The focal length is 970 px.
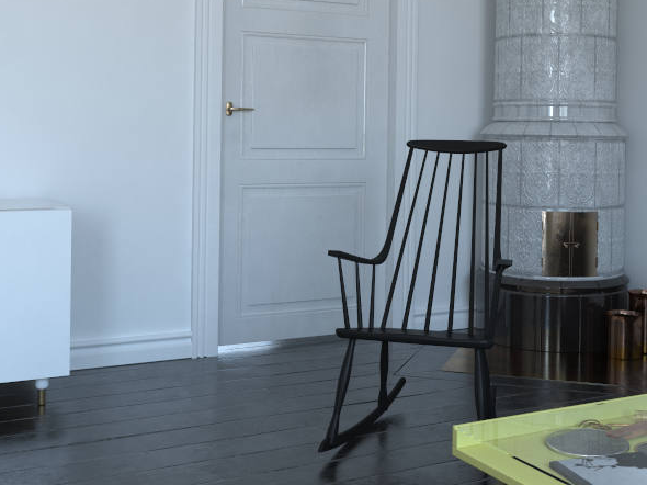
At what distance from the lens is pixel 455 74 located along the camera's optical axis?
4946mm

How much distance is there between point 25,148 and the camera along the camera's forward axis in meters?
4.04

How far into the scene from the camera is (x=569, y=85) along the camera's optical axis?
4.52 m

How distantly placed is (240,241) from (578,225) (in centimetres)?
160

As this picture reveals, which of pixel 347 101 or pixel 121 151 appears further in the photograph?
pixel 347 101

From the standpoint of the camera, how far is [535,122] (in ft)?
15.0

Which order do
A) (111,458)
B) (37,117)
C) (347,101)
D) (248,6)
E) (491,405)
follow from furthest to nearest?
(347,101), (248,6), (37,117), (491,405), (111,458)

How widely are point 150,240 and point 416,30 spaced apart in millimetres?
1680

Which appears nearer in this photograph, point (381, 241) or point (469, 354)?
point (469, 354)

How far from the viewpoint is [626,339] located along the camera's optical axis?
4.45m

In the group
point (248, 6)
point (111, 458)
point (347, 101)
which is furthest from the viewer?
point (347, 101)

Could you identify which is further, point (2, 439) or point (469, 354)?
point (469, 354)

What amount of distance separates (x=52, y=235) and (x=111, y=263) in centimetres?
69

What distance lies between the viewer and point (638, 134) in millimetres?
4754

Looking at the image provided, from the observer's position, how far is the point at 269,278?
15.3 feet

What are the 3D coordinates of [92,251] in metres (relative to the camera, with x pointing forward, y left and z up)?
(4.22, 0.99, -0.03)

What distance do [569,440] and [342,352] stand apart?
6039 mm

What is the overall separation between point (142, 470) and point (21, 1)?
2.03 meters

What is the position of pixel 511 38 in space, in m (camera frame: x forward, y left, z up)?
(4.63, -0.92, 1.00)

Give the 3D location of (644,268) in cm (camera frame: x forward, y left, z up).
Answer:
(479, -160, -13)

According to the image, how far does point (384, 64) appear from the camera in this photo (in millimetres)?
4813

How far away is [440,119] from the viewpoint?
16.2ft

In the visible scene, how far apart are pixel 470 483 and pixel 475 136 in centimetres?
248
